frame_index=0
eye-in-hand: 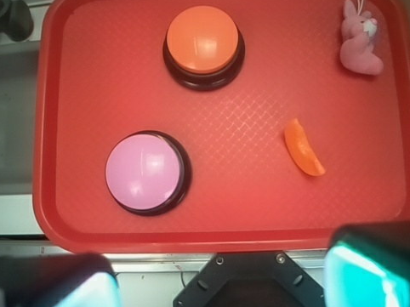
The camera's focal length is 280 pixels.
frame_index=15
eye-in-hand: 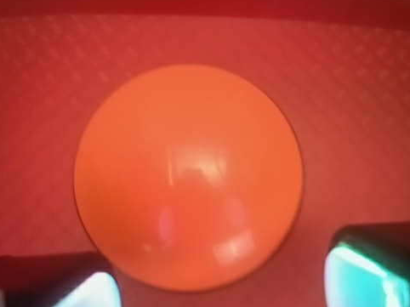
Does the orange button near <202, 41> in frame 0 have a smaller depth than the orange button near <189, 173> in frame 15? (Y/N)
N.
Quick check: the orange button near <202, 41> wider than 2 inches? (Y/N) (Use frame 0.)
Y.
